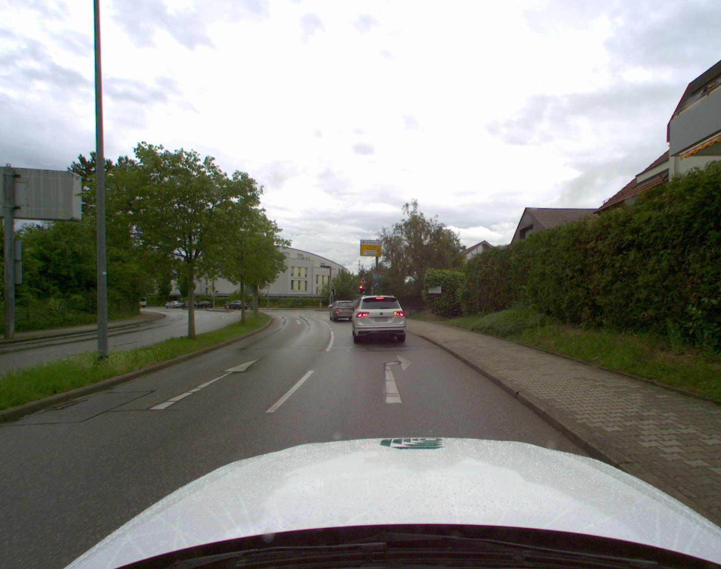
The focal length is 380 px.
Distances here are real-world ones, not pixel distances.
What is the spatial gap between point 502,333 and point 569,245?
13.4 ft

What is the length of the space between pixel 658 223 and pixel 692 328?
6.17ft

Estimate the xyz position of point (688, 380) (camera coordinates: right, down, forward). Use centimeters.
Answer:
(460, 133, 472)

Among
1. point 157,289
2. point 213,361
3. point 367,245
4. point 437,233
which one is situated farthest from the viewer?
point 157,289

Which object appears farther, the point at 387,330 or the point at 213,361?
the point at 387,330

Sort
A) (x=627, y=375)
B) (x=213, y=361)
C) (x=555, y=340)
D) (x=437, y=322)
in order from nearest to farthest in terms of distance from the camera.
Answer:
1. (x=627, y=375)
2. (x=555, y=340)
3. (x=213, y=361)
4. (x=437, y=322)

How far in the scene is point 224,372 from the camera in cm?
843

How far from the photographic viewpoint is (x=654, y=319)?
6350mm

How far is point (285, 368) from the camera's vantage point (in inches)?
342

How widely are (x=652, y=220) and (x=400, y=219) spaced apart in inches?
1049

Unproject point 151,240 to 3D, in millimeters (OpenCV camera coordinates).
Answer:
(-5712, -1189, 11353)

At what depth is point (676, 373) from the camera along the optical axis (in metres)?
5.02

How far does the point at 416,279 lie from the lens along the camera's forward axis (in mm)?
33225

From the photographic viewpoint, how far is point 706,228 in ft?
16.5

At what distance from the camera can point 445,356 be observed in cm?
956

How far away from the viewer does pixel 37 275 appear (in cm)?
2570

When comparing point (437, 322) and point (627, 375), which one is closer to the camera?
point (627, 375)

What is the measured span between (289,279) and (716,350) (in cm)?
7712

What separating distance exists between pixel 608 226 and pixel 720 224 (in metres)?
3.10

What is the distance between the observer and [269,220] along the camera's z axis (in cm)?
2057

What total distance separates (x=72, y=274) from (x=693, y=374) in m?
32.2

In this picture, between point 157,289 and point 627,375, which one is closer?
point 627,375

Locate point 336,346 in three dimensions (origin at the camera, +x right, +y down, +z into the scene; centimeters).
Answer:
(-70, 201, 1242)
